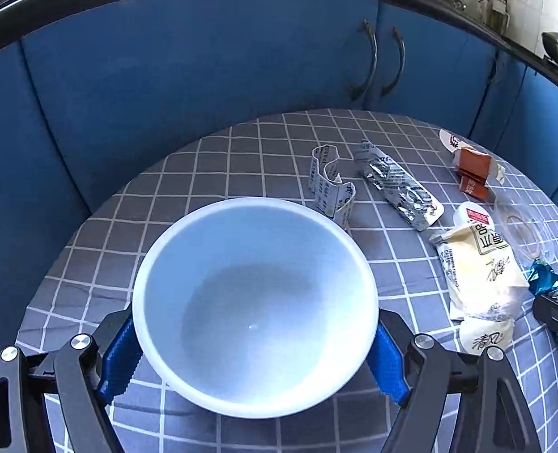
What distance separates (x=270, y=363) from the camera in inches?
4.60

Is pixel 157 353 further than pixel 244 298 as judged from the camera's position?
No

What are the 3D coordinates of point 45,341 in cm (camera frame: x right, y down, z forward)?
(-13.2, 6.9, 10.6)

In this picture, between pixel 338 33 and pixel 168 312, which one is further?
pixel 338 33

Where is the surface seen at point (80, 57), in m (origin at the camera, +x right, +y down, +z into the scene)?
(-0.137, -0.120, 0.130)

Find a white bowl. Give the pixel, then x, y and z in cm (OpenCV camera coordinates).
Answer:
[253, 216], at (-1.1, -0.4, 11.7)

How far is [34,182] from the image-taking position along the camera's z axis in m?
0.159

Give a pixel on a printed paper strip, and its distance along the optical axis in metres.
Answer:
[329, 189], 0.168 metres

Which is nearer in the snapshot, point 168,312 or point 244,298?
point 168,312

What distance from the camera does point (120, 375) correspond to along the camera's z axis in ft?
0.223

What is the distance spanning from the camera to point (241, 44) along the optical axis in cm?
20.2

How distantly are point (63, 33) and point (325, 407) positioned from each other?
10.77 inches

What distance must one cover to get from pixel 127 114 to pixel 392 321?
22.6 centimetres

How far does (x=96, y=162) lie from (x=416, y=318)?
0.264 meters

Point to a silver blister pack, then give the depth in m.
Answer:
(396, 189), 0.191 m

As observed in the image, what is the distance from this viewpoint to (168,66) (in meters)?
0.179

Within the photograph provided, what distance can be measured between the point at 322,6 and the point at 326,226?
244 mm

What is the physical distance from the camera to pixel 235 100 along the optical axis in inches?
9.41

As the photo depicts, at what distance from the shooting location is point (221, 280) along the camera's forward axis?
5.00 inches

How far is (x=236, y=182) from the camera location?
201 mm
